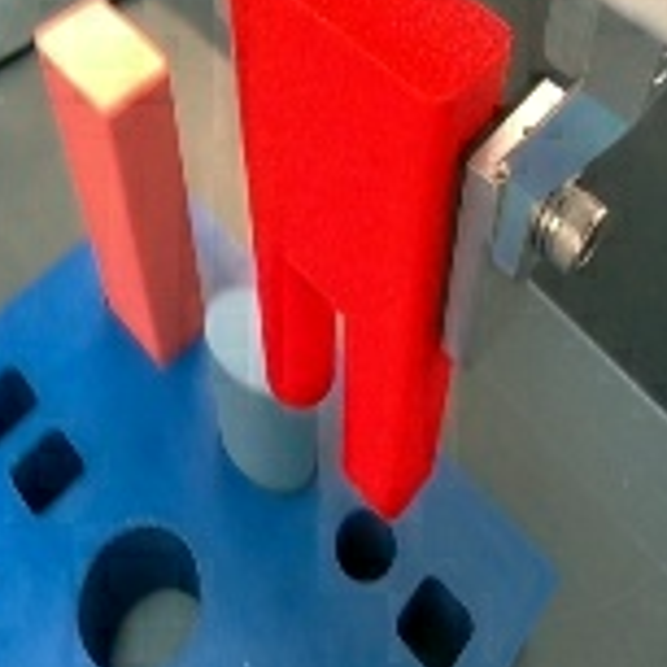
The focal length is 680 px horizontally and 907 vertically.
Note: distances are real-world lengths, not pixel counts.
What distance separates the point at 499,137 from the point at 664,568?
255 mm

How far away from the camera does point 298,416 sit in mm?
231

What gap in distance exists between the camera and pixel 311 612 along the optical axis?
24.0 cm

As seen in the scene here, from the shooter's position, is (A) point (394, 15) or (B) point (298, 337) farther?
(B) point (298, 337)

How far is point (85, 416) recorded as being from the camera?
0.898 feet

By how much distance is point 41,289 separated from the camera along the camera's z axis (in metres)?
0.302

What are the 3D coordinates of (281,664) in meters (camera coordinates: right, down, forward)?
(-0.018, 0.085, 0.231)

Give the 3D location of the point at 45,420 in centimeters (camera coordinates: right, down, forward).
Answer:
(-11.5, 2.6, 27.2)

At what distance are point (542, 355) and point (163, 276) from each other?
20.0 cm

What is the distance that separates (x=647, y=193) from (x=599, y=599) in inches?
5.59

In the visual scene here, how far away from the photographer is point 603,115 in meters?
0.099

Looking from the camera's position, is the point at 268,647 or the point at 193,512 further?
the point at 193,512

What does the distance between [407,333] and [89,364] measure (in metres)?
0.191

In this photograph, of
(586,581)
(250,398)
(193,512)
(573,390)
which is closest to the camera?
(250,398)

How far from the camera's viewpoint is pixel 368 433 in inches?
6.56

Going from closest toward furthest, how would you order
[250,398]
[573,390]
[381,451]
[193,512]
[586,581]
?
1. [381,451]
2. [250,398]
3. [193,512]
4. [586,581]
5. [573,390]

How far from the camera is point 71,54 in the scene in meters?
0.218

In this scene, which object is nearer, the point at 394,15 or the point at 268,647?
the point at 394,15

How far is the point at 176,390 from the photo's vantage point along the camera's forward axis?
28.0cm

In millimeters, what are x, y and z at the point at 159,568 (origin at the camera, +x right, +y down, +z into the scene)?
(-71, 72, 276)

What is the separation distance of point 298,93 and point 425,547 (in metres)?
0.165

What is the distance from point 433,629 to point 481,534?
0.038 m

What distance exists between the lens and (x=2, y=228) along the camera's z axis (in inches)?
15.16
